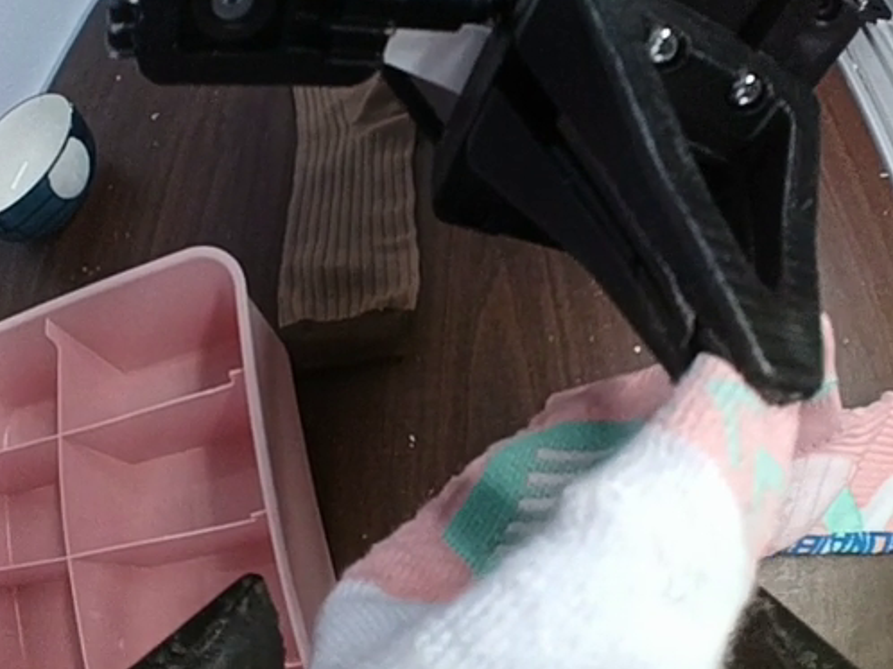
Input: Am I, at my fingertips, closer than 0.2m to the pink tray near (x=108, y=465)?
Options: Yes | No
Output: No
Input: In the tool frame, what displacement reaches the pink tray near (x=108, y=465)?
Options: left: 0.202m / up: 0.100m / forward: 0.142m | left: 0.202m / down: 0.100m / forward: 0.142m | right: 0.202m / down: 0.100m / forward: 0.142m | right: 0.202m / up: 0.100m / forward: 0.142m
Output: left: 0.202m / down: 0.100m / forward: 0.142m
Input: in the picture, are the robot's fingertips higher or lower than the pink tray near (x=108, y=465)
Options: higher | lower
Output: lower
